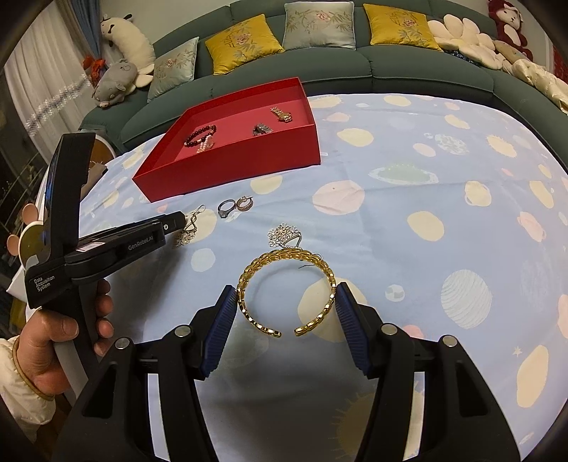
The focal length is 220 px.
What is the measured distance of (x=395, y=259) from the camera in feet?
0.485

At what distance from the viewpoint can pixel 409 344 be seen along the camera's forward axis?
0.063m

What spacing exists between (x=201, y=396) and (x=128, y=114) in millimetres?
1580

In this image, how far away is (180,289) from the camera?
175 millimetres

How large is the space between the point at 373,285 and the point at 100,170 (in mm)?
726

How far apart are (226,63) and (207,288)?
1285 millimetres

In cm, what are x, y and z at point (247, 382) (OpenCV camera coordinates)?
(-2.4, 10.0, 11.7)

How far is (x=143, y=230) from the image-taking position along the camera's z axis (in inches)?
5.16

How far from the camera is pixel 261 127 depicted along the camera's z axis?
0.292 metres

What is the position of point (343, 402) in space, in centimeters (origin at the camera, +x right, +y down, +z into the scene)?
(3.5, 10.3, 9.7)

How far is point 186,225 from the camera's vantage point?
0.224m

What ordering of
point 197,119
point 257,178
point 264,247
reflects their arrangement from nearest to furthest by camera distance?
1. point 264,247
2. point 257,178
3. point 197,119

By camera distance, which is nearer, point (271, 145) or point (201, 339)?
point (201, 339)

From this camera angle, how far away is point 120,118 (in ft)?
3.174

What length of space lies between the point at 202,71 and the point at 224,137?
49.07 inches

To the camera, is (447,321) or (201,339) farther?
(447,321)

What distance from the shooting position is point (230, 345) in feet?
0.446
